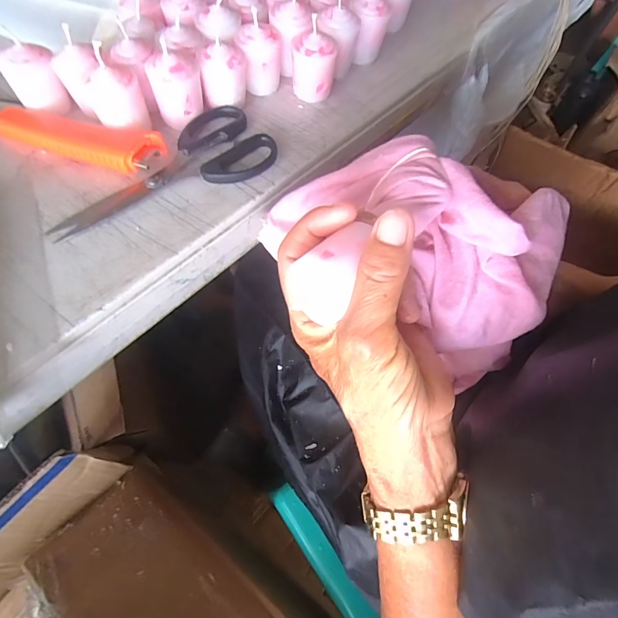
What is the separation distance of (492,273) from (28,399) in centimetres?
28.6

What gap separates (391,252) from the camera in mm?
150

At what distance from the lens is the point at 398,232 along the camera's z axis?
152 millimetres

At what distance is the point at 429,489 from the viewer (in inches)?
6.84

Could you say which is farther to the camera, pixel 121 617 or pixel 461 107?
pixel 461 107

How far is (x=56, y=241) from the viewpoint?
0.251m

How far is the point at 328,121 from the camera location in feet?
1.058

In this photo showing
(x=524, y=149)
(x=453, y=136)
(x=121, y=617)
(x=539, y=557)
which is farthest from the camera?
(x=524, y=149)

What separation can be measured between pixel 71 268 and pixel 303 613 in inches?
15.93

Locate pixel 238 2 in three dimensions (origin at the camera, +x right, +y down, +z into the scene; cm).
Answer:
(-6.2, -26.6, 32.2)

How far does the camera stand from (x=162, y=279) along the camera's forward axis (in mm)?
256

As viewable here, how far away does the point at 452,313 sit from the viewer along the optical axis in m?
0.208

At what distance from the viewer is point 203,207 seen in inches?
10.75

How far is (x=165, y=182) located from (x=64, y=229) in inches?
3.00

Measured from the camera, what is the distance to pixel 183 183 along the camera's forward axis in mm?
279

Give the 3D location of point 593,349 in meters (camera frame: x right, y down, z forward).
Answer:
(0.114, 0.016, 0.148)

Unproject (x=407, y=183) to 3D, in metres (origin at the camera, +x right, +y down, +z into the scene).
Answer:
(0.053, -0.067, 0.197)

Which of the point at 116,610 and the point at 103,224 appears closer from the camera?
the point at 103,224

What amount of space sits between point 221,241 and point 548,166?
61.0 cm

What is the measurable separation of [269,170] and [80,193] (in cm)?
14.0

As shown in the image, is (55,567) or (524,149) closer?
(55,567)

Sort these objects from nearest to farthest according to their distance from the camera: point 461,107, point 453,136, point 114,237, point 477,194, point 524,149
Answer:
point 477,194
point 114,237
point 461,107
point 453,136
point 524,149

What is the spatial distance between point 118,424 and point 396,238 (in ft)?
1.529
